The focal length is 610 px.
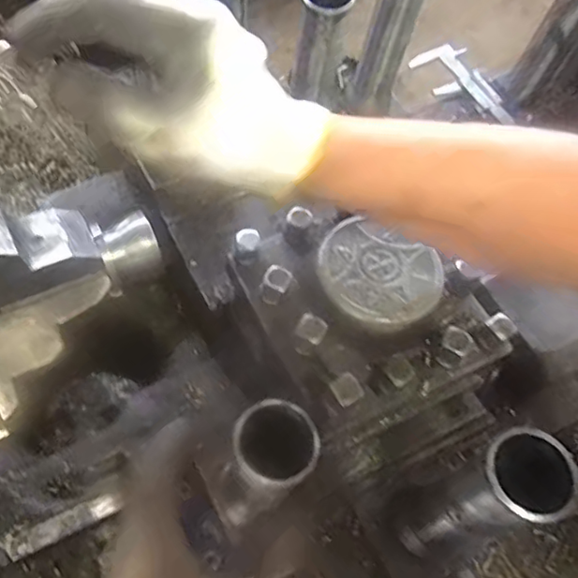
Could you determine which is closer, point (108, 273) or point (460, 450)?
point (108, 273)

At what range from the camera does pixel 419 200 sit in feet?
1.07

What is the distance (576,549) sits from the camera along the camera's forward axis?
1.41 m

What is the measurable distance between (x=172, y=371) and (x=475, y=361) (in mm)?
342

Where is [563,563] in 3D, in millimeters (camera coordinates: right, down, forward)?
(568, 573, 1392)

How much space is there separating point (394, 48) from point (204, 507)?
20.51 inches

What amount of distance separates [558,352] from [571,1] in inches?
16.89

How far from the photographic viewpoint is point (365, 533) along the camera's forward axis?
521 millimetres

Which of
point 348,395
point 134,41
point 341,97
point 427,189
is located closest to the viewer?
point 134,41

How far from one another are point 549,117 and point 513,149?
23.98 inches

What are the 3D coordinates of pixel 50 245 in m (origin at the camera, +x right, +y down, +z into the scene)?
(-0.178, -0.032, 0.435)

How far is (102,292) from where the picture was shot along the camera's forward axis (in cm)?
45.5

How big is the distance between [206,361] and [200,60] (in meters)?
0.43

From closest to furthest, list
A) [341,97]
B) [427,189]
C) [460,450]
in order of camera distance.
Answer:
[427,189], [460,450], [341,97]

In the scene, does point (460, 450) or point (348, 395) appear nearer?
point (348, 395)

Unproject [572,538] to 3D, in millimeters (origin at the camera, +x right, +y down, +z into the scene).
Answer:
(602, 532, 1425)

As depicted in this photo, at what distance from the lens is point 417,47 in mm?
2150

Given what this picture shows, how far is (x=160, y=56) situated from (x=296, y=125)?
0.07 m

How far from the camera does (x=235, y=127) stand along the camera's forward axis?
28.2 centimetres

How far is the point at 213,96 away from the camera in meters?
0.27

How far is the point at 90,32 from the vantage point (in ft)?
0.82

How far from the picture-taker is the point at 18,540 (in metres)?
0.51

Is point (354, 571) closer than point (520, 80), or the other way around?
point (354, 571)
